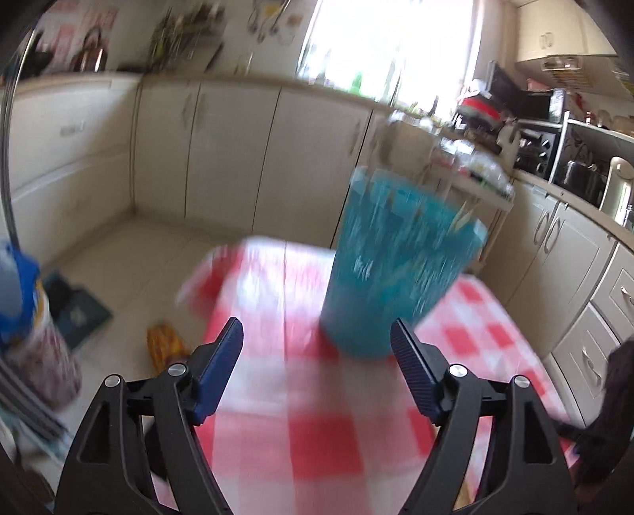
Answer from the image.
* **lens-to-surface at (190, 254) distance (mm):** 999
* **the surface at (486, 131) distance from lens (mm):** 924
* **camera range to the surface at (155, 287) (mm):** 773
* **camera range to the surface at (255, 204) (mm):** 1054
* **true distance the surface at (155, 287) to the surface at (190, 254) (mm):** 263
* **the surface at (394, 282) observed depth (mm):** 179
